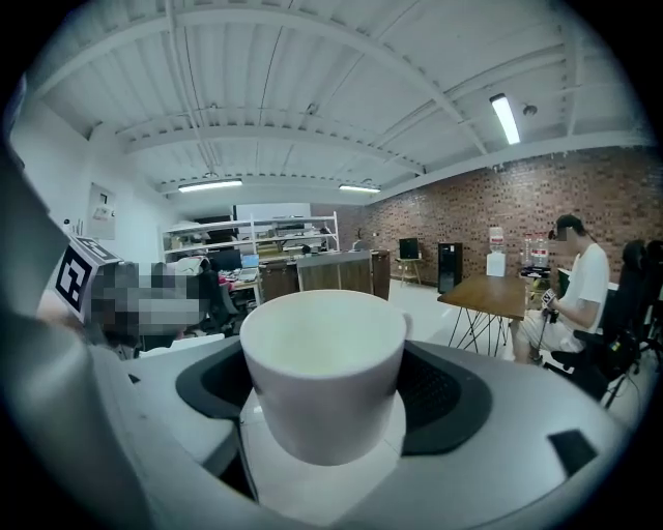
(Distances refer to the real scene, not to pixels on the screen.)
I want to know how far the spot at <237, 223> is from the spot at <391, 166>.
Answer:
~3.58 m
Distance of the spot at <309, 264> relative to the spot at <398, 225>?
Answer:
~3.64 m
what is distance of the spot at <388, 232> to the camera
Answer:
~4.44 m
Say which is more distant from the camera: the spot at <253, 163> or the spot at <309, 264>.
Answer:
the spot at <253, 163>
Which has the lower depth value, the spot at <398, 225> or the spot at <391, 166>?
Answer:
the spot at <391, 166>
